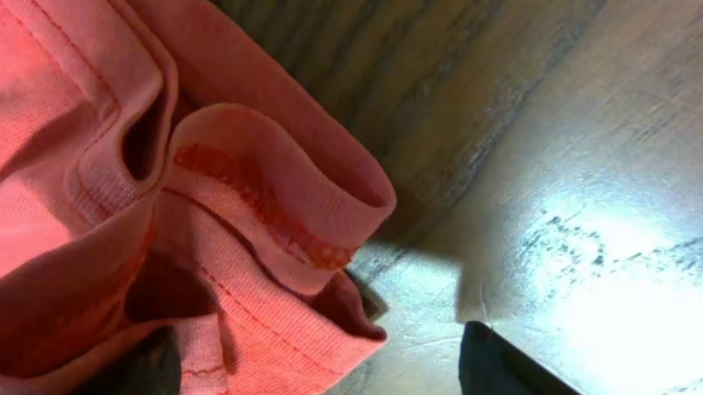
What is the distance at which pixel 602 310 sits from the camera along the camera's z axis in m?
0.100

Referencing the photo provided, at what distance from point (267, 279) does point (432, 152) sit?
0.136 ft

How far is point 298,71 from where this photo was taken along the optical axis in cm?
9.0

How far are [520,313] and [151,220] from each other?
0.080 m

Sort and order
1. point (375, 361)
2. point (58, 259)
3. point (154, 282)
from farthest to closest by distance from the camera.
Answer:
point (375, 361) > point (154, 282) > point (58, 259)

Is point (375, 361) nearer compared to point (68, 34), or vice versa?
point (68, 34)

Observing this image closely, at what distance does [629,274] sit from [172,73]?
0.099m

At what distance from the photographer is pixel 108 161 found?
0.086 meters

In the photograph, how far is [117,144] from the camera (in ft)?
0.283

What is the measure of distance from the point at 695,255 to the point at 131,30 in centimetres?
11.7

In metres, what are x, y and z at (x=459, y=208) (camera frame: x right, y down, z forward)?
(0.022, 0.002, 0.096)

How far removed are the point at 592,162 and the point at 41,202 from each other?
114 mm

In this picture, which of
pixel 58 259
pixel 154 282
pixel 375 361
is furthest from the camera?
pixel 375 361

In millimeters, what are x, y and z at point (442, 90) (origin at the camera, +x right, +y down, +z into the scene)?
(17, -20, 87)

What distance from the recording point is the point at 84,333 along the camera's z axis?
0.079m

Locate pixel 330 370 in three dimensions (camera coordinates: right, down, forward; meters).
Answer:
(-0.005, 0.038, 0.102)

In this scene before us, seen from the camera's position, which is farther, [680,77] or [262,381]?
[262,381]

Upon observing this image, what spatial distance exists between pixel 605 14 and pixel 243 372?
100mm

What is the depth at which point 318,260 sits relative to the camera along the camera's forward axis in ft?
0.293

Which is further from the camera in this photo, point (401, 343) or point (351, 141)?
point (401, 343)

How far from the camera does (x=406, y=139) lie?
0.092 meters

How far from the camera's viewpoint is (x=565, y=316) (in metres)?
0.102

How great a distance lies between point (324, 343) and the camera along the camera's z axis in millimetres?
98
